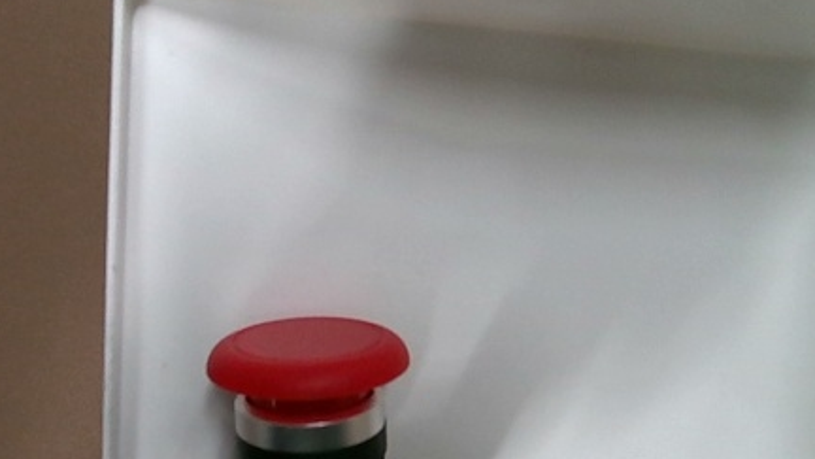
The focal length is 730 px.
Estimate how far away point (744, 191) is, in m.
0.185
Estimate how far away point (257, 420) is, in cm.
14.4
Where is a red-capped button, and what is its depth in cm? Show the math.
Location: (297, 361)
Opposite edges: (208, 364), (406, 364)
Size in pixels = 406 - 208 = 198 px
Actual size ≈ 4.2 cm
Depth = focal length · actual size / size in pixels = 730 · 4.2 / 198 = 15.5 cm
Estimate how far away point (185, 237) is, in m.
0.165
